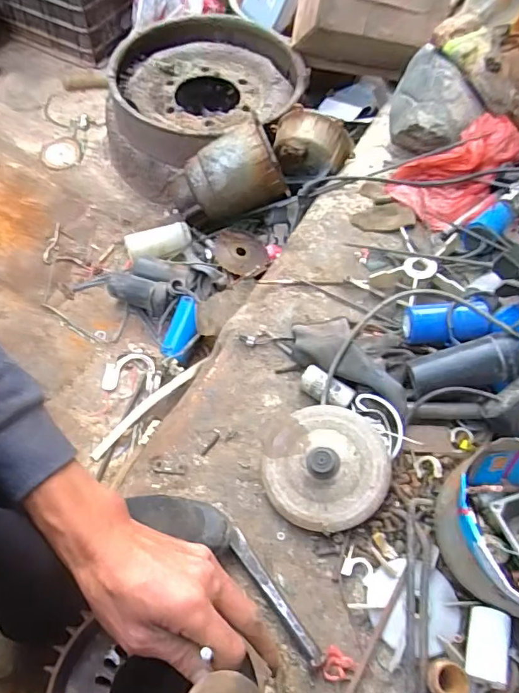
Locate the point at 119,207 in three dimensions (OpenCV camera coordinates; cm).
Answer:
(-30.5, -29.6, 107.0)

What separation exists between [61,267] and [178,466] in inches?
22.05

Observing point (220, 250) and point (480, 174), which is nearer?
point (480, 174)

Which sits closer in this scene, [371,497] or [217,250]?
[371,497]

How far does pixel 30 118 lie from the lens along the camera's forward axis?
48.50 inches

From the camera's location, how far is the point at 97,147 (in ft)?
3.870

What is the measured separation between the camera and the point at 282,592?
1.663ft

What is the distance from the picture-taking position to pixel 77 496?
327 mm

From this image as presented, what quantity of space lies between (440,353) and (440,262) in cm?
16.9

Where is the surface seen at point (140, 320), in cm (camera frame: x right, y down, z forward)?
(-22.2, -4.7, 90.2)

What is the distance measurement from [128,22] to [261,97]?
1.784ft

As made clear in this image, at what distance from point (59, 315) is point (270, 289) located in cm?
41.3

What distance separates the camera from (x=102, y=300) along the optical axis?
36.33 inches

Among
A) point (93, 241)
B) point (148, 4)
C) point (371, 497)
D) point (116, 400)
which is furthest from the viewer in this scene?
point (148, 4)

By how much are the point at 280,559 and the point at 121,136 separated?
35.95 inches

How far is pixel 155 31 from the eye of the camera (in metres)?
1.169

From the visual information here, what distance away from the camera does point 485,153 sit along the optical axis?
82.4 centimetres

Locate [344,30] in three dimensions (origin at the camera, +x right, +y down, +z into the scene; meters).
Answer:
(0.157, -0.596, 1.012)

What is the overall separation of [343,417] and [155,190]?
2.341 ft

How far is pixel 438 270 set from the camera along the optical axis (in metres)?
0.723

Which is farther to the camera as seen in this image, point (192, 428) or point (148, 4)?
point (148, 4)

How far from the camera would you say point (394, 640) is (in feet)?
1.571

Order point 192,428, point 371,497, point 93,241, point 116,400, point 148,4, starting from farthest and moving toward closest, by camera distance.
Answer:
point 148,4 → point 93,241 → point 116,400 → point 192,428 → point 371,497
